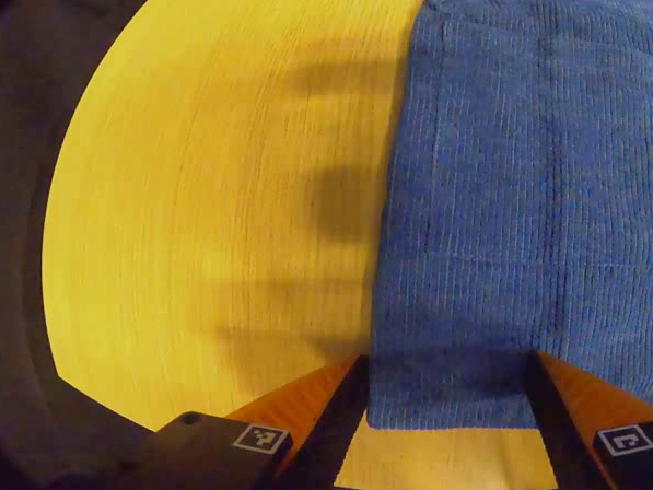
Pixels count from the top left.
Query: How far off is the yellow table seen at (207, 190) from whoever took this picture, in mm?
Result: 200 millimeters
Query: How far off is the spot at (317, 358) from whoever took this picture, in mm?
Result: 169 millimeters
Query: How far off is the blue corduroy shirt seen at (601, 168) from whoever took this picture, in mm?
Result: 119 millimeters
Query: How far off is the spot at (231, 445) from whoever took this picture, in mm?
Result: 80 millimeters
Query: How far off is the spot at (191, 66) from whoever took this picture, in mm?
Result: 223 millimeters
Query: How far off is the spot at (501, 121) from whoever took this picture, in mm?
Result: 139 millimeters
